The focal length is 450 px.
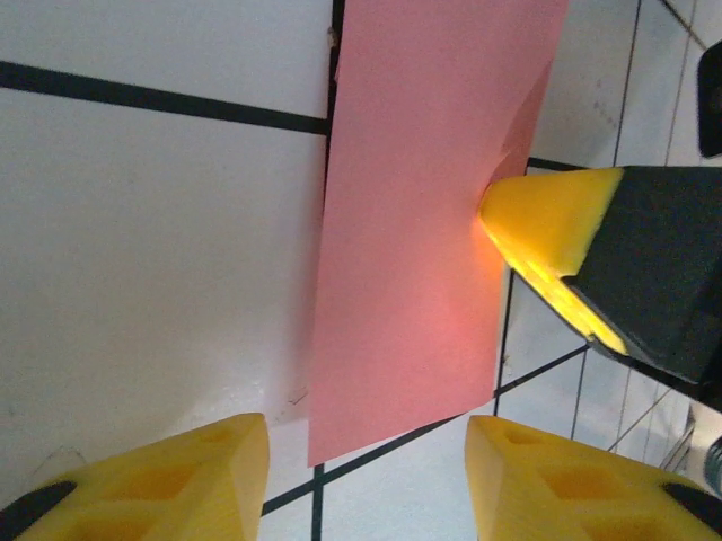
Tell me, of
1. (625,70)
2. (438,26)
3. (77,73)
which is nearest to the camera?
(77,73)

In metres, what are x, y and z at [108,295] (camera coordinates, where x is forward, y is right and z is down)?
(0.084, -0.047, 0.004)

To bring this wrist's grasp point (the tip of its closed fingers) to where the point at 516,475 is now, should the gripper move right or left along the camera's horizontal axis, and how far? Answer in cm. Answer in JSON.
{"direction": "right", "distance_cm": 2.2}

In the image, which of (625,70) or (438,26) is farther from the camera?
(625,70)

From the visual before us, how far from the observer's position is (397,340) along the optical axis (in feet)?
0.467

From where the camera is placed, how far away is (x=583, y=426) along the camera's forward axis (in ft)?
0.943

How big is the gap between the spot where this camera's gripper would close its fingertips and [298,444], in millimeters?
37

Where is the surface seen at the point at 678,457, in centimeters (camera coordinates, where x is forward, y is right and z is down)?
(56.4, 40.8, 23.5)

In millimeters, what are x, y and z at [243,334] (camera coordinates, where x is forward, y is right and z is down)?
(105, -27, 14)

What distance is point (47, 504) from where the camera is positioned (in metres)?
0.059

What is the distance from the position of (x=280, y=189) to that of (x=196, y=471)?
0.062 m

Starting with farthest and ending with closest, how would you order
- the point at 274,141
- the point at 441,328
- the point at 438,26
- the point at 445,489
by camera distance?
the point at 445,489 → the point at 441,328 → the point at 438,26 → the point at 274,141

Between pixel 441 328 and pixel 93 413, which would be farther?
pixel 441 328

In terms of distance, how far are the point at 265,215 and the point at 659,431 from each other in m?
0.516

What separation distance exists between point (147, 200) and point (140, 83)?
0.069 ft

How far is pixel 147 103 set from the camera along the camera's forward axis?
8.3cm

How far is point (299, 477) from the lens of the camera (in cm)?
12.5

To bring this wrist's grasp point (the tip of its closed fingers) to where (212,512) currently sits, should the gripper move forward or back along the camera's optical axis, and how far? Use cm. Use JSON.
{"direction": "back", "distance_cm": 3.2}

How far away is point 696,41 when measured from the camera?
1.013ft

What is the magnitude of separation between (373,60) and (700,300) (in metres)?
0.108

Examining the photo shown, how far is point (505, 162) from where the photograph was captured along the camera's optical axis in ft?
0.541

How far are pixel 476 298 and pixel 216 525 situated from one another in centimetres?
12.6

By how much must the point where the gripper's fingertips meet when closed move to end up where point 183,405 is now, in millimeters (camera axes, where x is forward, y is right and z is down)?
(4, -40, -5)

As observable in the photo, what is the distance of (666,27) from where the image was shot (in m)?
0.262

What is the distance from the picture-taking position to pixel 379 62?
0.117m

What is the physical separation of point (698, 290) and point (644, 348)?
0.068 ft
